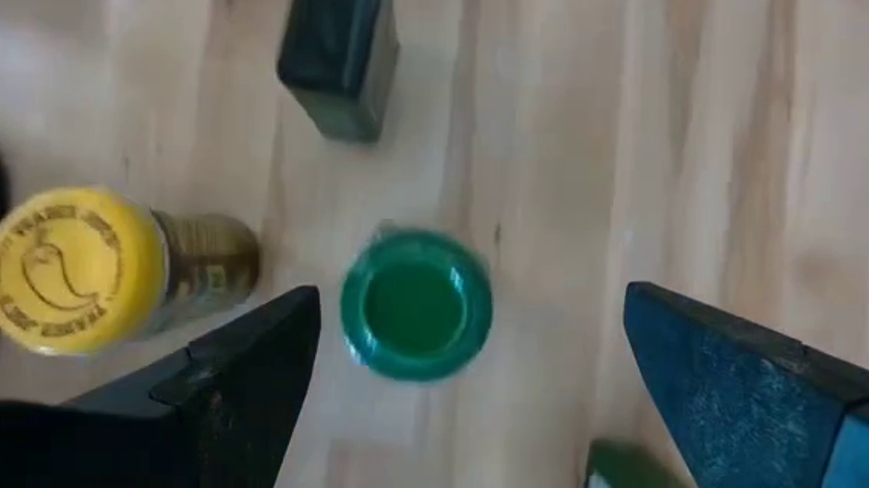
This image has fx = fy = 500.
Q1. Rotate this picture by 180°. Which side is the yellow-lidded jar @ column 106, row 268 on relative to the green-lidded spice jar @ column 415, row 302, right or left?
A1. Right.

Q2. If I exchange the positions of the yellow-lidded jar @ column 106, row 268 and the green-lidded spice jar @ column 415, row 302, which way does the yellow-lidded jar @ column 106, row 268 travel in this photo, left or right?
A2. Right.

